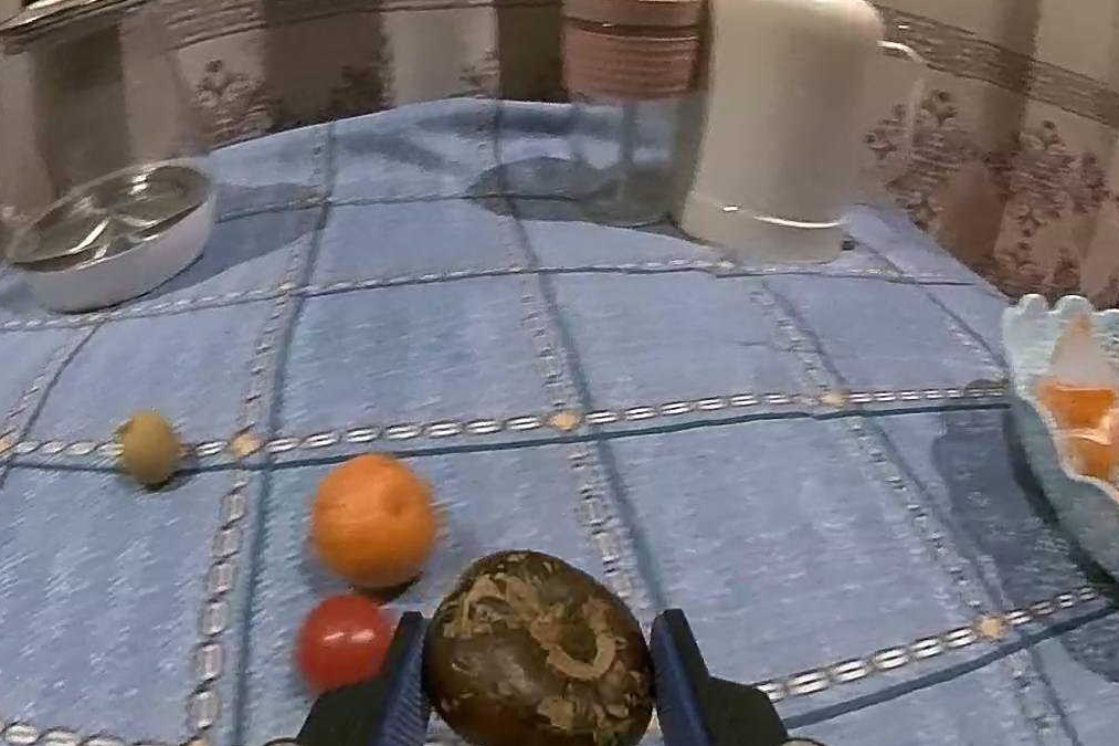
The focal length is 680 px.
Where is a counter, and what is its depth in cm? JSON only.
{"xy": [771, 523], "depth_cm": 23.3}
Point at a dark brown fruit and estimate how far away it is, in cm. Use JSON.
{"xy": [539, 663], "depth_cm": 10.7}
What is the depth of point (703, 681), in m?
0.099
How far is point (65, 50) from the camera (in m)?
0.310
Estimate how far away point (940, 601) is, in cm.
20.5
